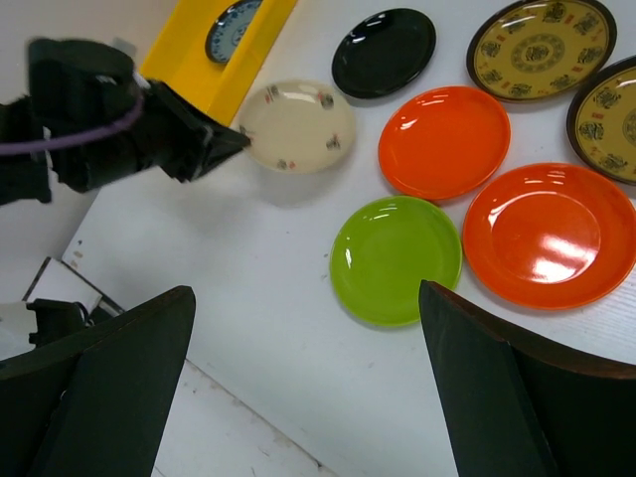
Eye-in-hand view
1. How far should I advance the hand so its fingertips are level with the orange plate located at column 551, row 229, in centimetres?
17.3 cm
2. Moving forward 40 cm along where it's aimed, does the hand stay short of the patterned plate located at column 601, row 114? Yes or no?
no
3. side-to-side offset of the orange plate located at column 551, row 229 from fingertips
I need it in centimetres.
23.3 cm right
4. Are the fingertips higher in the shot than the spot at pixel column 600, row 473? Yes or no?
yes
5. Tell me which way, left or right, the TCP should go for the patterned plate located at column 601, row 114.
right
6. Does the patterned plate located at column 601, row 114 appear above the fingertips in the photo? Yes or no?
yes
